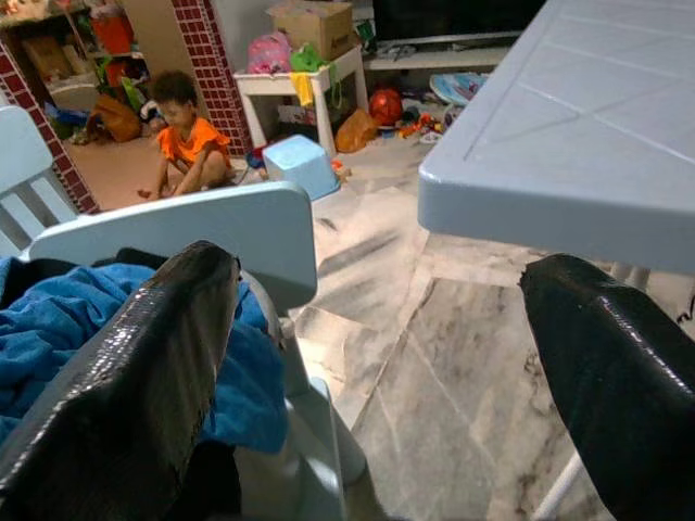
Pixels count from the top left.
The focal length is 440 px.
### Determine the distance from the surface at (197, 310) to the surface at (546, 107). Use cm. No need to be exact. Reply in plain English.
It's about 35 centimeters.

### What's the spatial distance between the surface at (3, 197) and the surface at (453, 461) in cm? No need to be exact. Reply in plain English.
Somewhere around 127 centimeters.

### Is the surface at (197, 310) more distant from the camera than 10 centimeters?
no

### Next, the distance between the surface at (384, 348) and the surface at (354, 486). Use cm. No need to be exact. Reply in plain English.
Somewhere around 33 centimeters.

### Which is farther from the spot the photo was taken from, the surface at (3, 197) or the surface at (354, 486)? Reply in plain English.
The more distant is the surface at (3, 197).

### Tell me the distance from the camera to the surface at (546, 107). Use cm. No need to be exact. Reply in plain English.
Depth: 35 centimeters.

